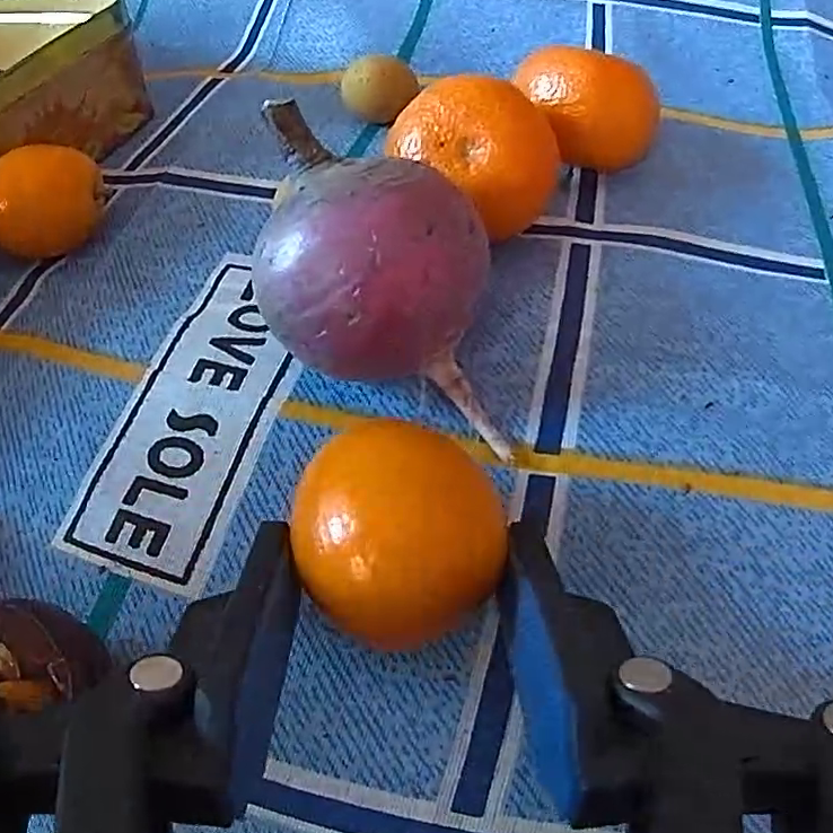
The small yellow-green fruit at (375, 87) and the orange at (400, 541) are 17.4 centimetres apart.
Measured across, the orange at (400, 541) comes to 3.3 centimetres.
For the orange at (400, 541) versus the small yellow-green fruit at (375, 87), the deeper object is the small yellow-green fruit.
